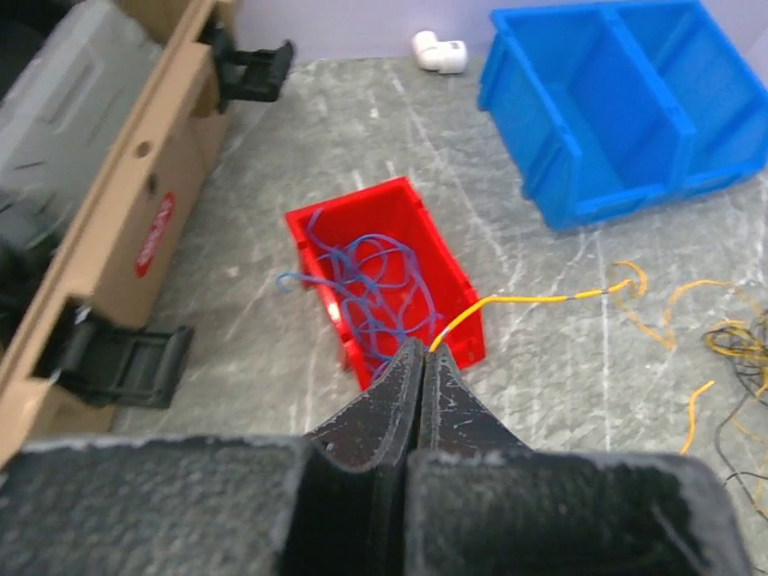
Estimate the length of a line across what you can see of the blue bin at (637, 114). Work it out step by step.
True size: about 31.5 cm
Edge pixels: (499, 128), (746, 64)
Size in the image = sqrt((746 - 499)^2 + (128 - 64)^2) = 255 px
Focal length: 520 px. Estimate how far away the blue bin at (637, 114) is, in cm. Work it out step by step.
Depth = focal length * true size / size in the image = 520 * 31.5 / 255 = 64.2 cm
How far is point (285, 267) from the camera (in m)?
0.505
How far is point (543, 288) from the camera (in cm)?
55.9
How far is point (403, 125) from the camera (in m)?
0.613
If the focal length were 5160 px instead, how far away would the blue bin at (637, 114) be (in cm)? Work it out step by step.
Depth = focal length * true size / size in the image = 5160 * 31.5 / 255 = 637.4 cm
